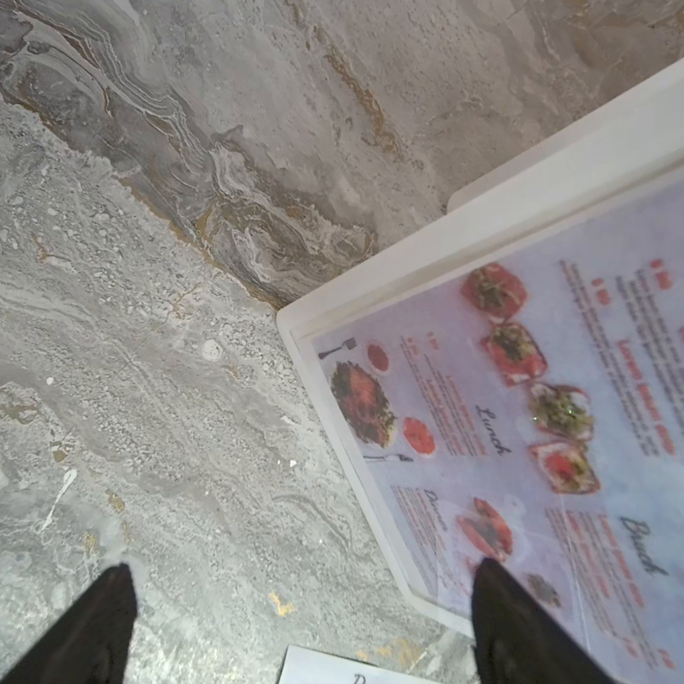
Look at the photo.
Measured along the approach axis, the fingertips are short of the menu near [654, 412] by 2.5 centimeters.
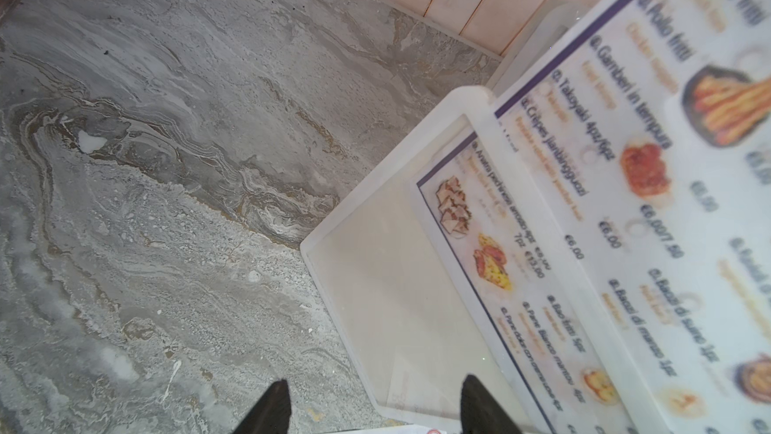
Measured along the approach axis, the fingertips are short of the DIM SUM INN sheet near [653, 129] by 3.6 centimeters.
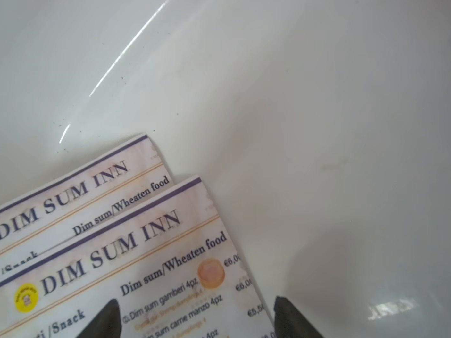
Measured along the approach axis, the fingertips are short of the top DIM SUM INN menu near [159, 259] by 2.5 centimeters.
